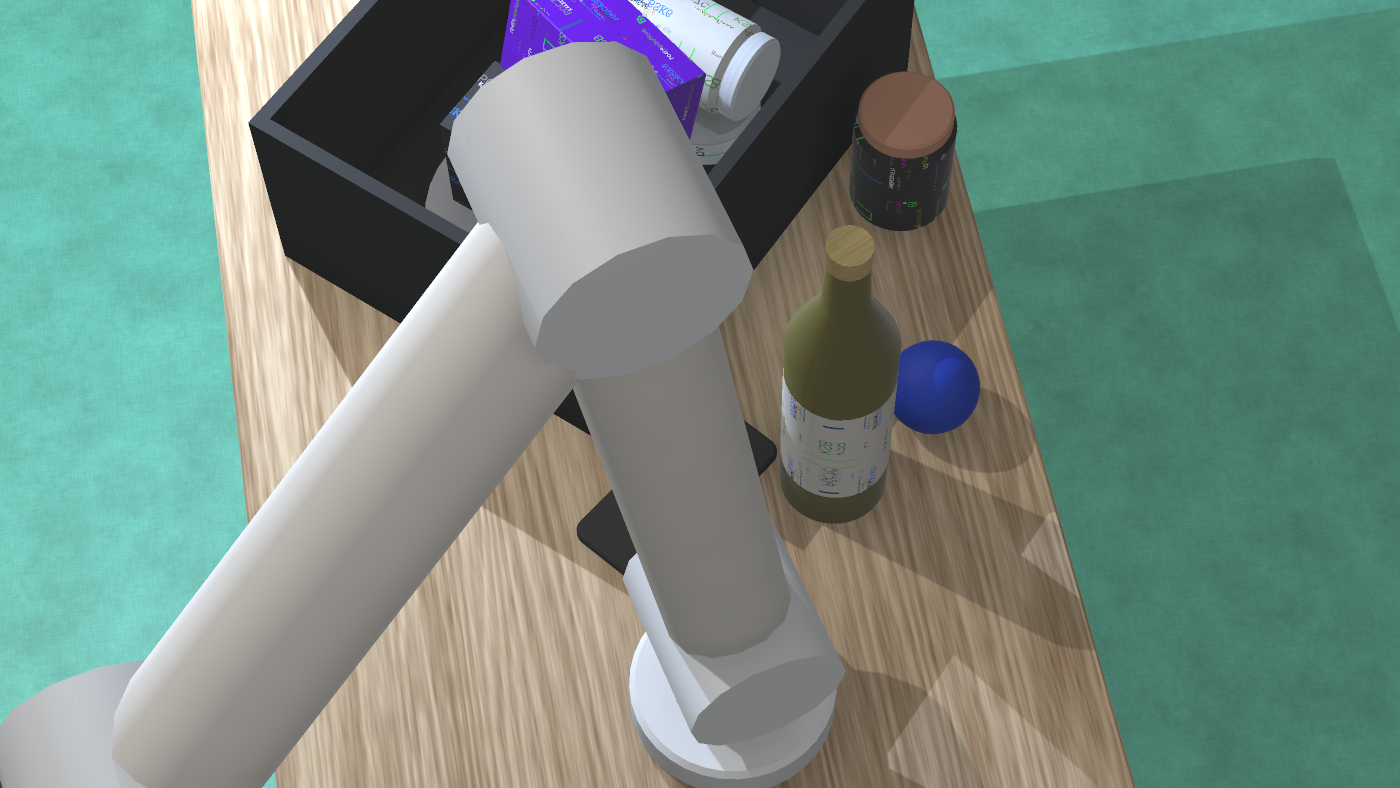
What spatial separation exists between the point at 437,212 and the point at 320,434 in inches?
29.15

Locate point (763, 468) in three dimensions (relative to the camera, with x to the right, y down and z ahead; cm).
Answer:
(4.5, 5.3, 183.6)

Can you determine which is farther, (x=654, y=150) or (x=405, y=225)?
(x=405, y=225)

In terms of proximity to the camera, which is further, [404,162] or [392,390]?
[404,162]

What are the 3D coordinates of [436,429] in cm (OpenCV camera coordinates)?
(-11.9, 1.6, 117.1)

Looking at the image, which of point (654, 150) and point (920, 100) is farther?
point (920, 100)

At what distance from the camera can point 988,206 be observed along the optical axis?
2824mm

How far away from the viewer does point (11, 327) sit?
2760mm

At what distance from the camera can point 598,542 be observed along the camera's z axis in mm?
1807

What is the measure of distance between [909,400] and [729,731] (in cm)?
29.8

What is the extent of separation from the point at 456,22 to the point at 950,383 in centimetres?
48.0

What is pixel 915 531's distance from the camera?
1818mm

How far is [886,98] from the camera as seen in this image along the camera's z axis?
186.8cm

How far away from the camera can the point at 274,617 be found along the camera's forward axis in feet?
3.903

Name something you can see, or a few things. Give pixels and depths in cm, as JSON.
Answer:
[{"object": "ball", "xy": [935, 387], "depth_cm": 180.3}, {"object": "bottle", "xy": [839, 389], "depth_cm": 165.8}]

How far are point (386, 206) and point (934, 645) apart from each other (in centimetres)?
47.9

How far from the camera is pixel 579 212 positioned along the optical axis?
113.2 centimetres

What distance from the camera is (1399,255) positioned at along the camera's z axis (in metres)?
2.787
